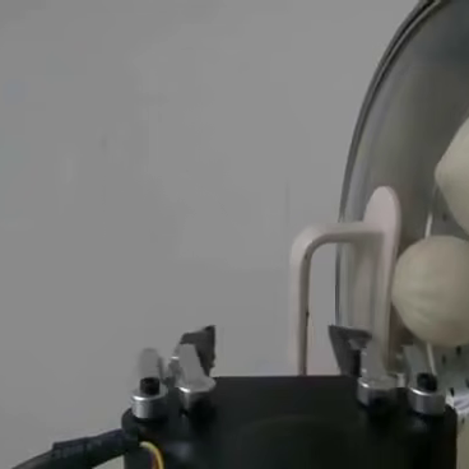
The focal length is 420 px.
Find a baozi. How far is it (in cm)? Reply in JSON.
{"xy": [440, 292], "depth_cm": 26.3}
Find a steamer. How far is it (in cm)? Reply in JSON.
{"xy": [403, 129], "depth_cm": 27.8}
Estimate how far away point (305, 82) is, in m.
0.495
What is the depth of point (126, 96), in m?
0.484
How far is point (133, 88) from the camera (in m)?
0.484
